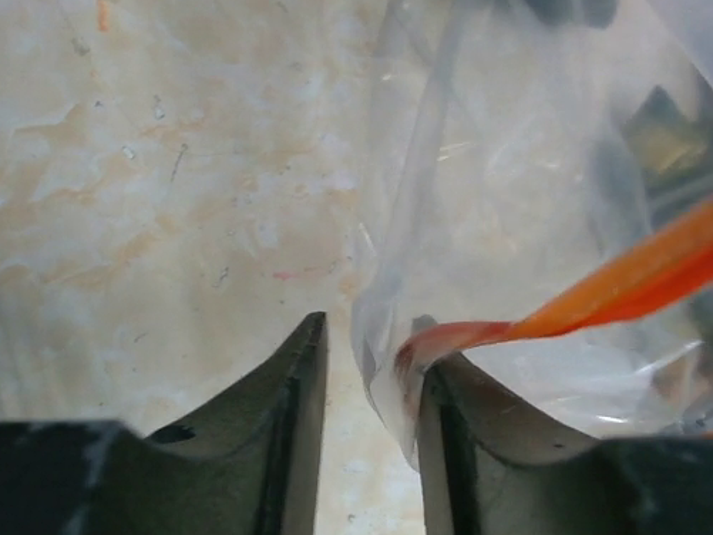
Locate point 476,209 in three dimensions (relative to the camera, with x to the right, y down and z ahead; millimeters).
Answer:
(78, -38, 360)

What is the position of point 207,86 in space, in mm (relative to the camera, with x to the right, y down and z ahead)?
(-71, -87, 265)

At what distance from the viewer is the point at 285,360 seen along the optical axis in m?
0.113

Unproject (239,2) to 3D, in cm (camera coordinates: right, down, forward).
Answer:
(-5.9, -13.3, 27.6)

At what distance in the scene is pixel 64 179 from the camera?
8.98 inches

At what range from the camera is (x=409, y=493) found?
0.326 m

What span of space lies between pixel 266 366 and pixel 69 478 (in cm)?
7.4

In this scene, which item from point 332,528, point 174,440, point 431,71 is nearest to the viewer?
point 174,440

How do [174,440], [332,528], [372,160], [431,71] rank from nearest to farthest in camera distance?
1. [174,440]
2. [332,528]
3. [372,160]
4. [431,71]

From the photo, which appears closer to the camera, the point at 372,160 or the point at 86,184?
the point at 86,184

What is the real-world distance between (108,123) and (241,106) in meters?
0.064

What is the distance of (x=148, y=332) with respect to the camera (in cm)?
24.5

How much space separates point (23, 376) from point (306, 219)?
145mm

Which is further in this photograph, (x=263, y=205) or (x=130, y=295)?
(x=263, y=205)

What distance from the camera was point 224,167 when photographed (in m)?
0.268

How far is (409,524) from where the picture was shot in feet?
1.066

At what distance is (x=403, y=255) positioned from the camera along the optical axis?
332 mm

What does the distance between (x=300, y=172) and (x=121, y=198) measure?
3.60 inches

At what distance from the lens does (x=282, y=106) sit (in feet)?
0.945

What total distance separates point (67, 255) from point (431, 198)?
0.673 ft

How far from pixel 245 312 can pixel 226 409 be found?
18.8 centimetres

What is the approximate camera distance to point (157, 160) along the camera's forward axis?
0.250m
